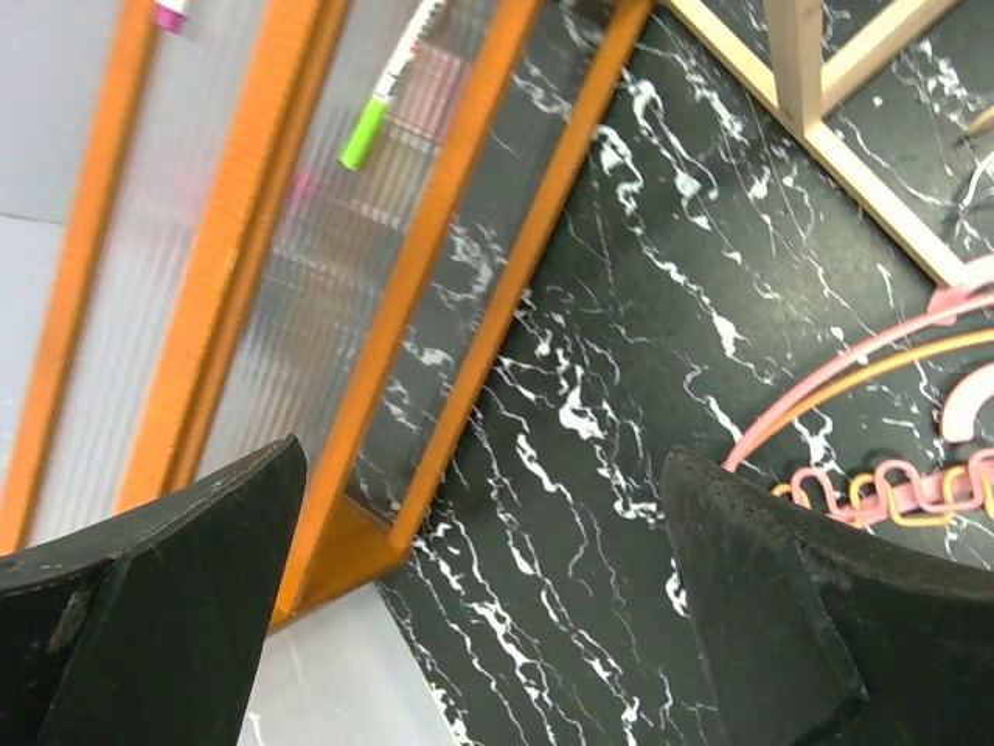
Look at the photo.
Suppose the picture is shown in a mirror. Does the orange bar at column 132, row 47 then appear on the right? Answer: yes
Sideways bump of the orange bar at column 132, row 47 with the gripper: trailing edge is left or right, camera view? Answer: right
